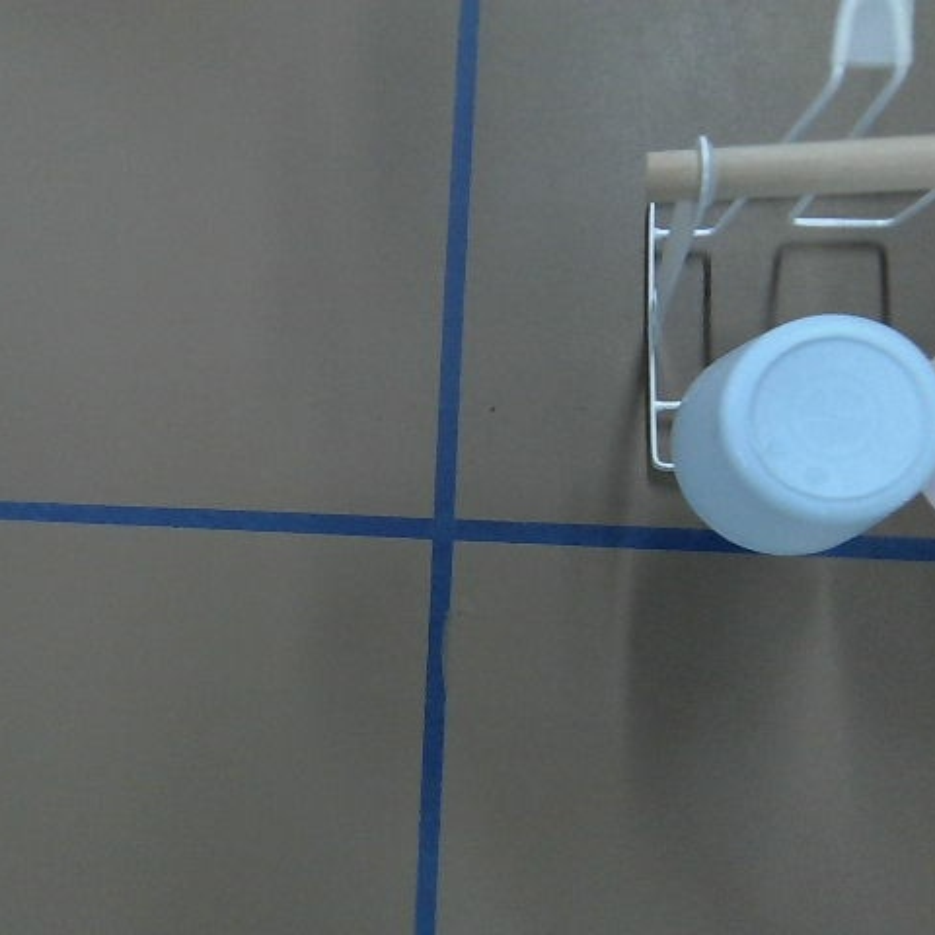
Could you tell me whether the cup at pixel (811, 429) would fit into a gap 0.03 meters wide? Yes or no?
No
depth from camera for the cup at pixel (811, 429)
0.242 meters
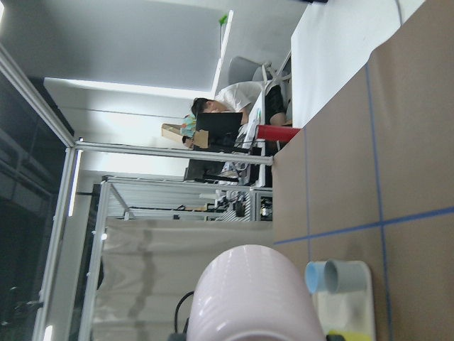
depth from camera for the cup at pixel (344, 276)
0.723 meters
